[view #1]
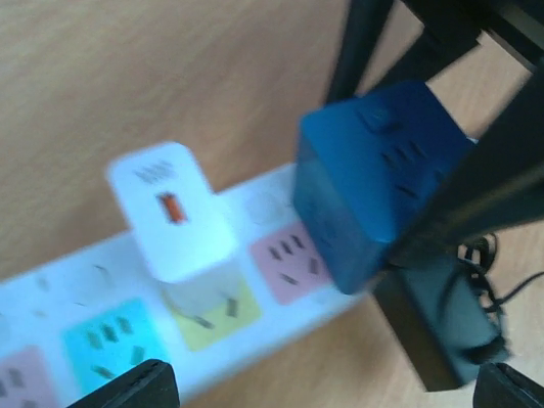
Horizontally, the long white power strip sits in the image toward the left.
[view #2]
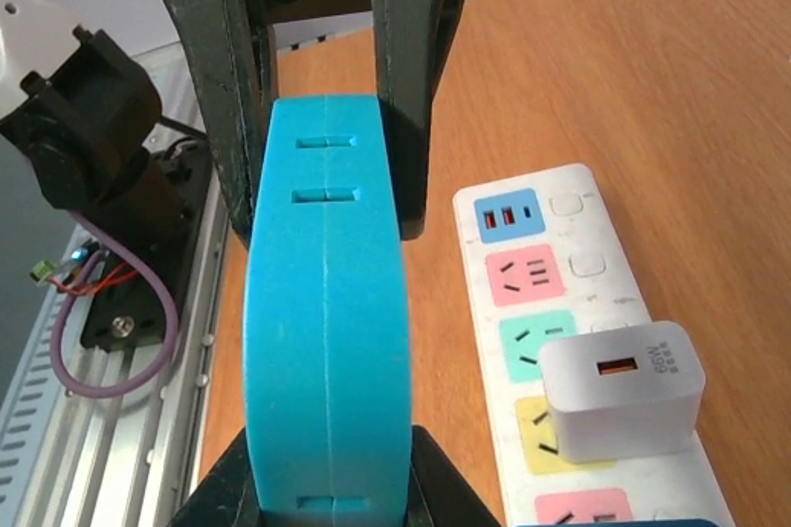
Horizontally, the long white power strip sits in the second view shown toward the right.
